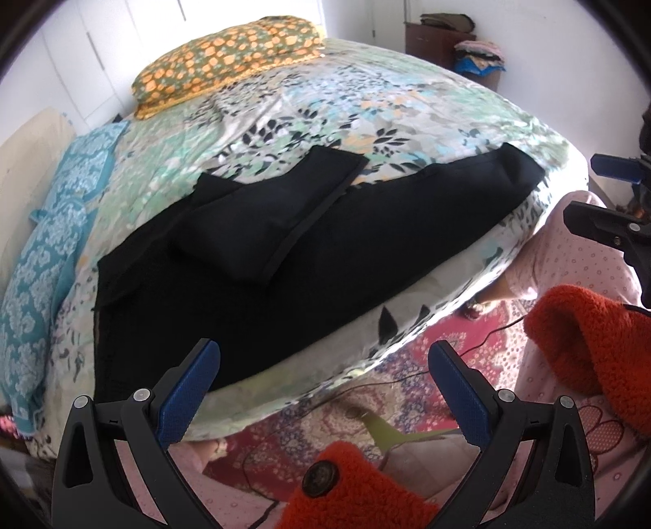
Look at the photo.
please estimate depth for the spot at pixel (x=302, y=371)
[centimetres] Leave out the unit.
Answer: 29.9
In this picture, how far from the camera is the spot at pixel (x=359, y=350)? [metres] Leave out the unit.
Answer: 0.303
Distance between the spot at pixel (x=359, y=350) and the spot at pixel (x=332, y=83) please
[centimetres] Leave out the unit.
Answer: 88.6
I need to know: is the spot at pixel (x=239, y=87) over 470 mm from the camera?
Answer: Yes.
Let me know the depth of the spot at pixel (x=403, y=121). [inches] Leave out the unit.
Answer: 21.6
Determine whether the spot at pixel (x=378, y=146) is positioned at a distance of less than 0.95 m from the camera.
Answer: Yes.
